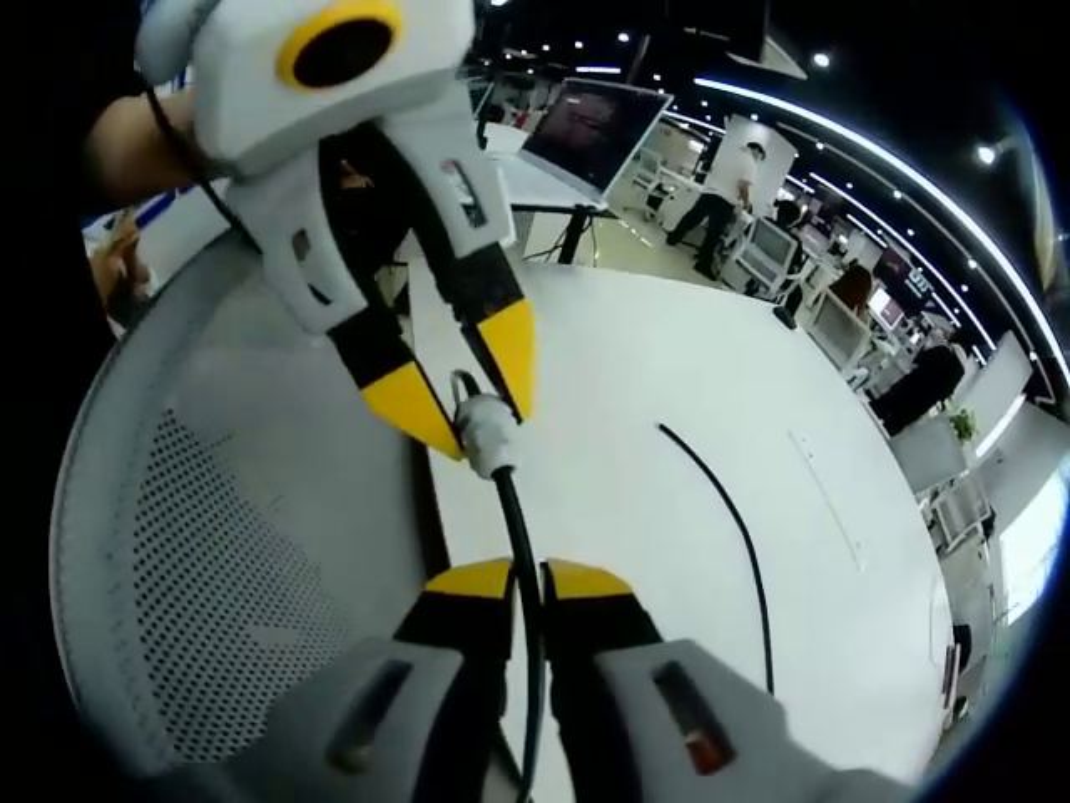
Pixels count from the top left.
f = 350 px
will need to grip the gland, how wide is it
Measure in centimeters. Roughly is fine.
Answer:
2 cm
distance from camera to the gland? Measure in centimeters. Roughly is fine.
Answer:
12 cm
